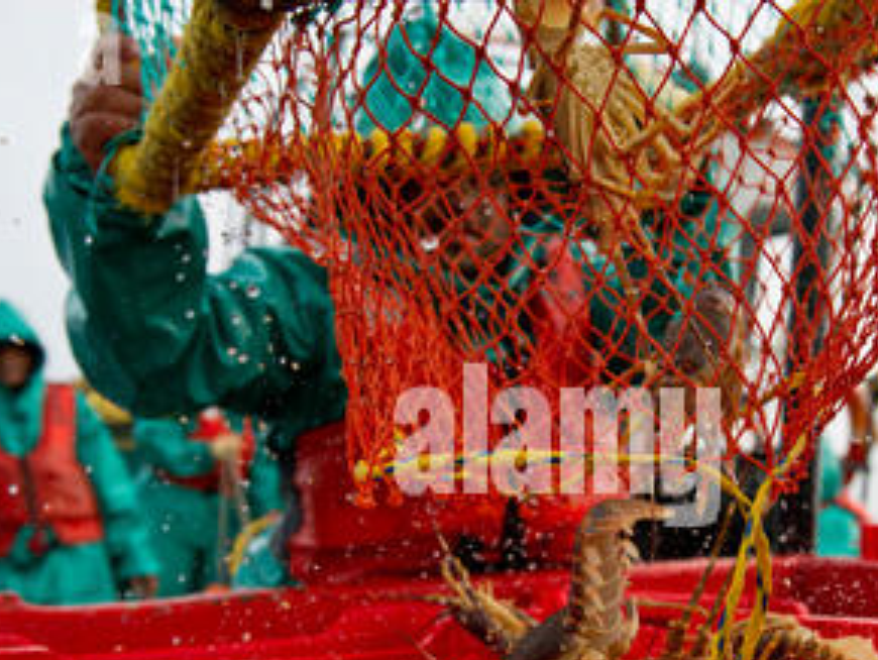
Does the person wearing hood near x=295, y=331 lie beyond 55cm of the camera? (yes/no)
yes
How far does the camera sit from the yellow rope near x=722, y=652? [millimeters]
734mm
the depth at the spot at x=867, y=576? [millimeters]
1322mm
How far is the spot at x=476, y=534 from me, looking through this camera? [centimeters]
131.8cm
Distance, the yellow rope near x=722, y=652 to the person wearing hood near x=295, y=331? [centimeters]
76.1cm
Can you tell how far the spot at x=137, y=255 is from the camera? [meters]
1.107m
